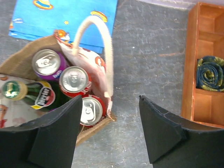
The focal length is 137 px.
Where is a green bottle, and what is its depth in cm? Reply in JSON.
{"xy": [15, 90], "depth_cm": 18.6}
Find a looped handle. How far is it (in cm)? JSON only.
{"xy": [106, 45], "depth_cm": 15.5}
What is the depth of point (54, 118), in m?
0.09
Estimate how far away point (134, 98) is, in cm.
38.6
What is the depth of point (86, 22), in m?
0.17
